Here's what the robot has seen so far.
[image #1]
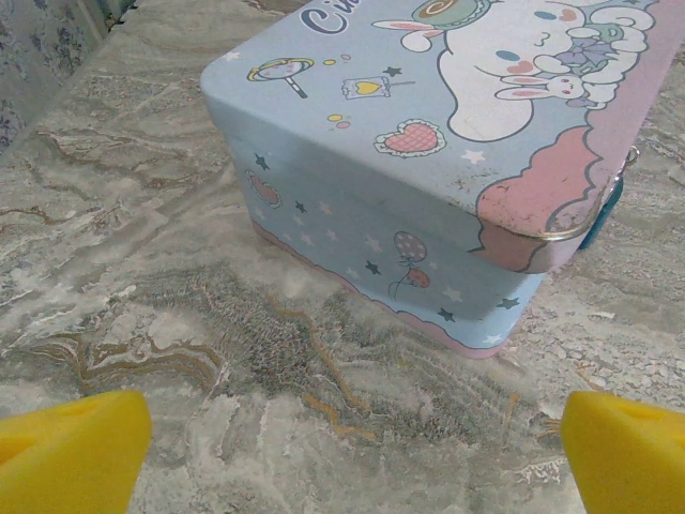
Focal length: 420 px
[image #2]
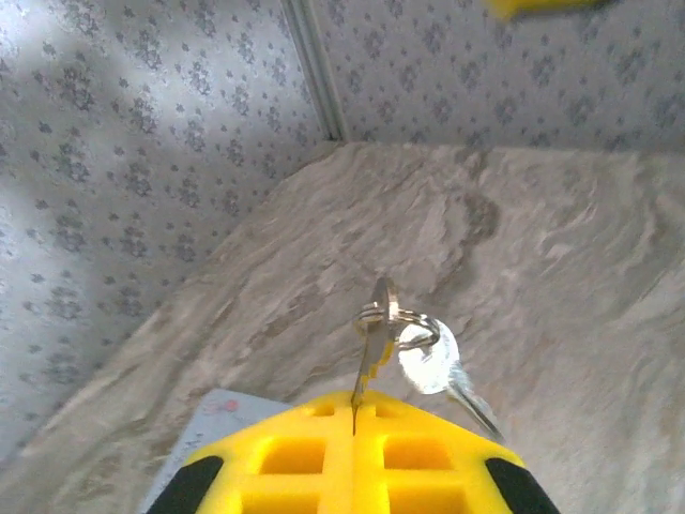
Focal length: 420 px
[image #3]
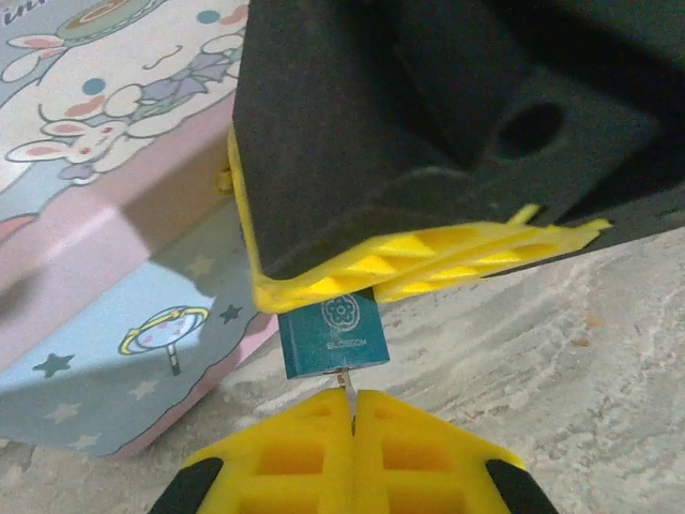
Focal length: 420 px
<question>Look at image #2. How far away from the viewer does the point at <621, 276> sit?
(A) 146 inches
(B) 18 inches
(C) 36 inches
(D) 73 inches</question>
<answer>B</answer>
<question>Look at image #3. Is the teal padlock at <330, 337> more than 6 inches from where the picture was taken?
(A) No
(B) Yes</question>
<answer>A</answer>
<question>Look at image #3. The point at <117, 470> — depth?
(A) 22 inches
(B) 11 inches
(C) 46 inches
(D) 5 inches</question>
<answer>D</answer>
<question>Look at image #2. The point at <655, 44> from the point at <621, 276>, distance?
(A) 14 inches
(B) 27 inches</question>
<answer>A</answer>
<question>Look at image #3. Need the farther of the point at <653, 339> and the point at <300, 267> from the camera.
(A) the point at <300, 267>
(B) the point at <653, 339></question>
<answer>B</answer>
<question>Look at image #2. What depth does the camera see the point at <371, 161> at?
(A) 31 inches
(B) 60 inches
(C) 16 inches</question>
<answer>A</answer>
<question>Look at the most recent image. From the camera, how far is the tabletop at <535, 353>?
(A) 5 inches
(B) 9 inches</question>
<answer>A</answer>
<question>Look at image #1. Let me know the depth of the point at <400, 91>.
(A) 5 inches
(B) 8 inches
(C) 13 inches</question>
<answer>A</answer>
